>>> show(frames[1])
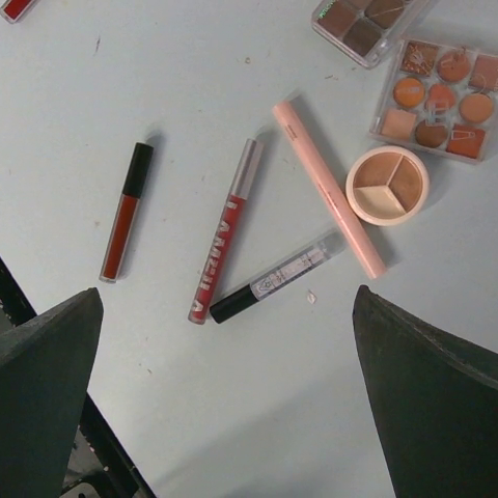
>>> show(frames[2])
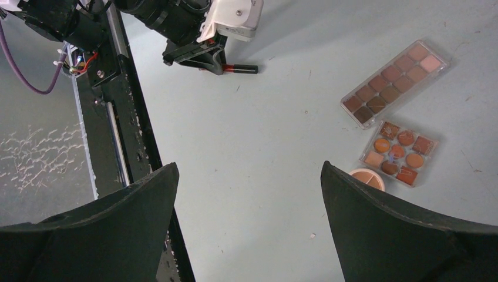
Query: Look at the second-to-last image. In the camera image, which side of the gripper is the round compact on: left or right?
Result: right
